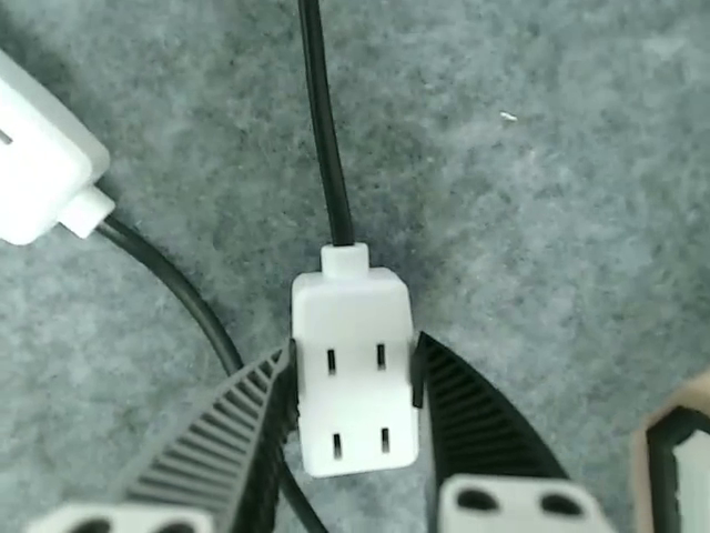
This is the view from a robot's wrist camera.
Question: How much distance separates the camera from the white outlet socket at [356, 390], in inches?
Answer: Roughly 4.1 in.

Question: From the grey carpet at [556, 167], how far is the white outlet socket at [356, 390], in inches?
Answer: I'd say 2.5 in.

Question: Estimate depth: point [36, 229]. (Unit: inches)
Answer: Around 4.1 in.

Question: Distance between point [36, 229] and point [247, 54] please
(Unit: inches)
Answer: Estimated: 2.2 in.

